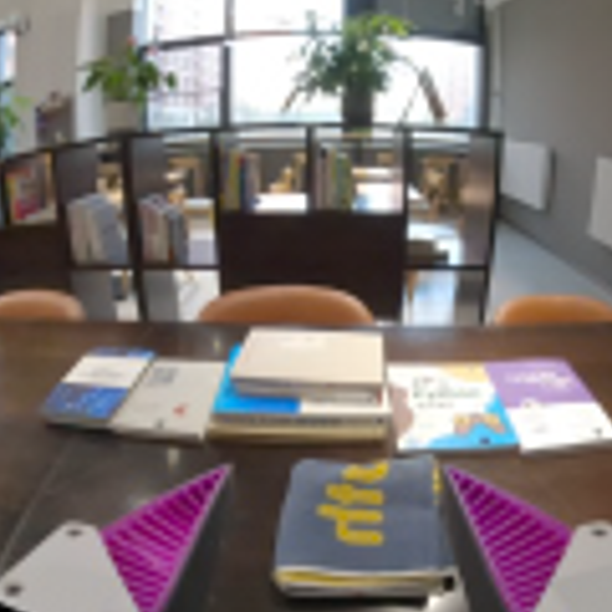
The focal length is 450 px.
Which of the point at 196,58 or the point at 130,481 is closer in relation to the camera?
the point at 130,481

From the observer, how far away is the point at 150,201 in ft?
5.897

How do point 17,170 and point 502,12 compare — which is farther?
point 502,12

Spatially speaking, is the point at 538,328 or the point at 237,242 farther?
the point at 237,242

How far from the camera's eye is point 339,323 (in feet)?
3.229

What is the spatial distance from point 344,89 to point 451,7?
488.7cm

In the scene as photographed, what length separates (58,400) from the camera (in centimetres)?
67.1

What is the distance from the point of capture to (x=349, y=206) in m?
1.710

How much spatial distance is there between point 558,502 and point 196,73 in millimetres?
6363

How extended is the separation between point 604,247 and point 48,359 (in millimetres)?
3848

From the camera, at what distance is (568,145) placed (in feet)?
11.614

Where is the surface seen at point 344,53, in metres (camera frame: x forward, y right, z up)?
(1.511, 0.135, 0.965)

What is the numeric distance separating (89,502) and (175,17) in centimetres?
651.0

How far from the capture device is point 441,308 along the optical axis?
303.5cm

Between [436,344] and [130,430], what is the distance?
2.016 ft

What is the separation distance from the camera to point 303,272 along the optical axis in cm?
175.8

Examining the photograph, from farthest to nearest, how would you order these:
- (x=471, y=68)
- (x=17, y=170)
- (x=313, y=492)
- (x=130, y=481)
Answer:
(x=471, y=68) > (x=17, y=170) > (x=130, y=481) > (x=313, y=492)

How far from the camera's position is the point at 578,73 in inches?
122.58

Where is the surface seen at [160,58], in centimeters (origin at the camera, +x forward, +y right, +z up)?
(538.8, -211.1, 347.9)

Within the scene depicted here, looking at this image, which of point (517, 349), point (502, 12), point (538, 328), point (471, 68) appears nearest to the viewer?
point (517, 349)

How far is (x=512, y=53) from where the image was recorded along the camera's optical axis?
14.421 ft

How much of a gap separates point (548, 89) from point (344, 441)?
4.672m

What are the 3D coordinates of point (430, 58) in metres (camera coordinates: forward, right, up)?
(5.179, 1.640, 3.333)
